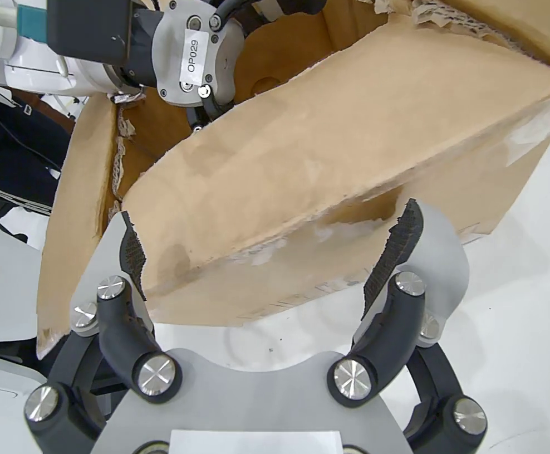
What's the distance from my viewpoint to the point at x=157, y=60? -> 16.8 centimeters.
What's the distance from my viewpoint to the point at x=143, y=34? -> 16.4 centimeters.
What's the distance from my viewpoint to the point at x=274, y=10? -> 17.1 centimeters.
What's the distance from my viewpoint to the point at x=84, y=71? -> 18.6 centimeters.
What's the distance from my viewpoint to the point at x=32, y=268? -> 41.9 centimeters.
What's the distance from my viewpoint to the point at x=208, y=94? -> 17.6 centimeters.
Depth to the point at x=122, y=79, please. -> 19.4 centimeters.
